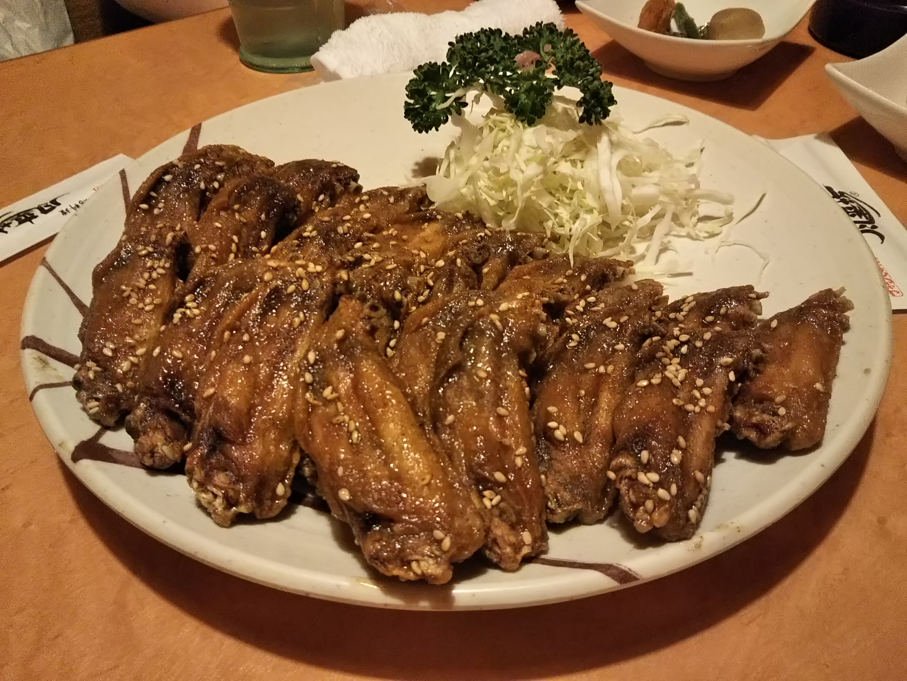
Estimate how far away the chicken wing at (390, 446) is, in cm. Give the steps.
Opposite edges: (325, 322), (448, 581)
Actual size: about 8.0 cm
Size in the image = sqrt((448 - 325)^2 + (581 - 322)^2) = 287 px
Focal length: about 790 px
Depth = focal length * actual size / size in the image = 790 * 8.0 / 287 = 22.0 cm
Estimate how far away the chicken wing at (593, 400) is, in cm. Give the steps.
Opposite edges: (617, 286), (553, 522)
Actual size: about 7.4 cm
Size in the image = sqrt((617 - 553)^2 + (522 - 286)^2) = 245 px
Depth = focal length * actual size / size in the image = 790 * 7.4 / 245 = 23.9 cm
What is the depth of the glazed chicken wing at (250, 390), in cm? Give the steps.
Opposite edges: (285, 261), (230, 523)
Actual size: about 8.0 cm
Size in the image = sqrt((285 - 230)^2 + (523 - 261)^2) = 268 px
Depth = focal length * actual size / size in the image = 790 * 8.0 / 268 = 23.6 cm
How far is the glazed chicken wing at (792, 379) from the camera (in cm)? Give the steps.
Opposite edges: (827, 288), (788, 449)
Actual size: about 5.4 cm
Size in the image = sqrt((827 - 788)^2 + (449 - 288)^2) = 166 px
Depth = focal length * actual size / size in the image = 790 * 5.4 / 166 = 25.7 cm
